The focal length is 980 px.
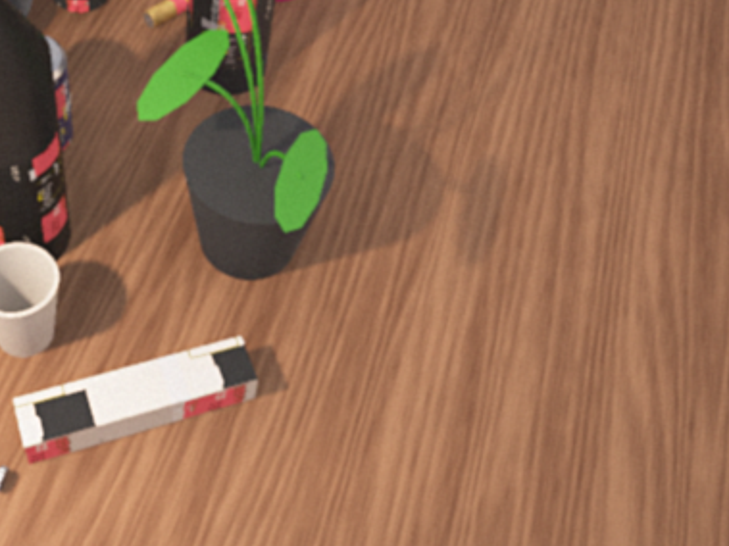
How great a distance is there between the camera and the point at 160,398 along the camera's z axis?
77.8 cm

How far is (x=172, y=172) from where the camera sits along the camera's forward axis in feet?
3.103

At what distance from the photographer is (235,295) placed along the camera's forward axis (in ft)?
2.901

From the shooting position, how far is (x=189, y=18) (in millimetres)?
952

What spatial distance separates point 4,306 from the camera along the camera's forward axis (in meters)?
0.815

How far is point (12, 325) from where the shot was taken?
752mm

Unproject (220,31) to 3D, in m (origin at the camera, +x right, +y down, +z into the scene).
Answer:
(-0.113, -0.190, 0.756)

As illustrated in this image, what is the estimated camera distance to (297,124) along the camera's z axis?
853mm

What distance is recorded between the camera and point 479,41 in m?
1.121

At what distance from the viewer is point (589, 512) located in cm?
83.7
